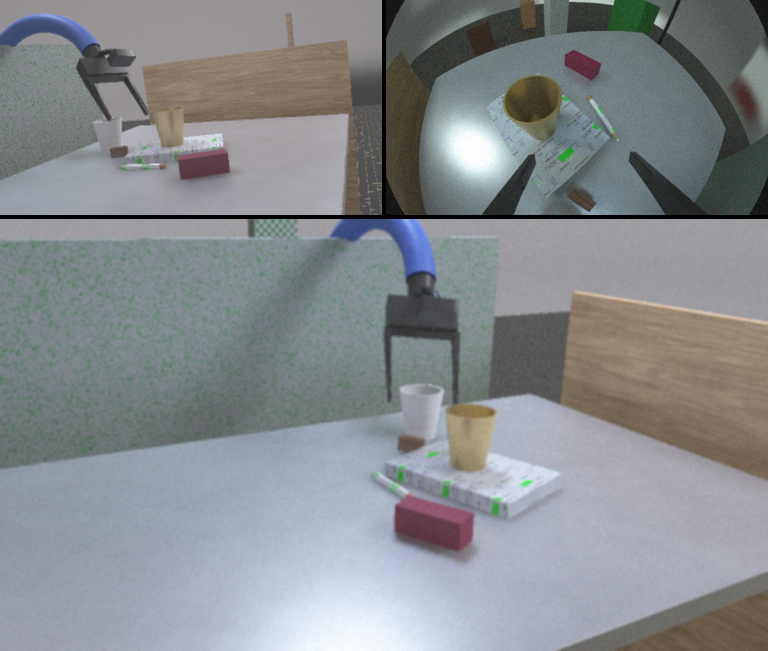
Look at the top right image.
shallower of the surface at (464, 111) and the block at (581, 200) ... The block at (581, 200)
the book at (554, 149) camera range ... 19.4 cm
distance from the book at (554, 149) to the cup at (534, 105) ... 8.0 cm
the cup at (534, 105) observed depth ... 20.2 cm
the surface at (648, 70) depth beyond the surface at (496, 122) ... 17.2 cm
